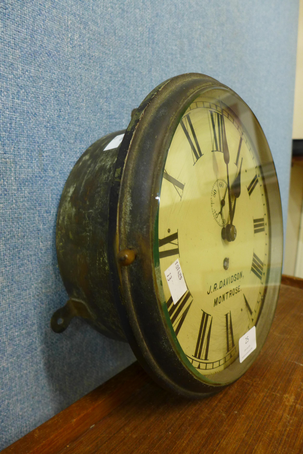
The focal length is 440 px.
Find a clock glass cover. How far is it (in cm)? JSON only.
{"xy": [216, 228], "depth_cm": 32.8}
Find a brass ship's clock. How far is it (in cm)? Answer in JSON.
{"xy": [176, 237], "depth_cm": 28.9}
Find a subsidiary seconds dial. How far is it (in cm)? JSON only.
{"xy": [220, 202], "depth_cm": 33.2}
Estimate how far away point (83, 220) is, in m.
0.316
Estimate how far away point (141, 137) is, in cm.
26.8
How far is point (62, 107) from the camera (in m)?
0.341
